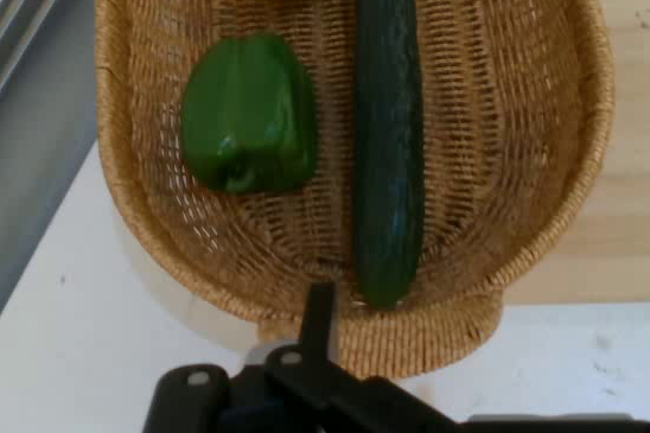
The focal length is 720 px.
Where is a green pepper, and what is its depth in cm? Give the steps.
Pixel: (249, 114)
Opposite edges: (245, 35), (252, 192)
Apparent size = √((252 − 245)² + (192 − 35)²) = 157 px
Real size ≈ 8.7 cm
Depth = focal length × real size / apparent size = 720 × 8.7 / 157 = 39.9 cm
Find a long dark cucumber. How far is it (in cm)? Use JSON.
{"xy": [386, 107], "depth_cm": 38.5}
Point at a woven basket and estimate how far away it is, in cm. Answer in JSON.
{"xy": [549, 107], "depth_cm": 40.7}
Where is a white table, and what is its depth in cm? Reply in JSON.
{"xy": [88, 344], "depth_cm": 42.2}
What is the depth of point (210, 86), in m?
0.39
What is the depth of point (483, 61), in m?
0.43
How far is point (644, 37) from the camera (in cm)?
44.0
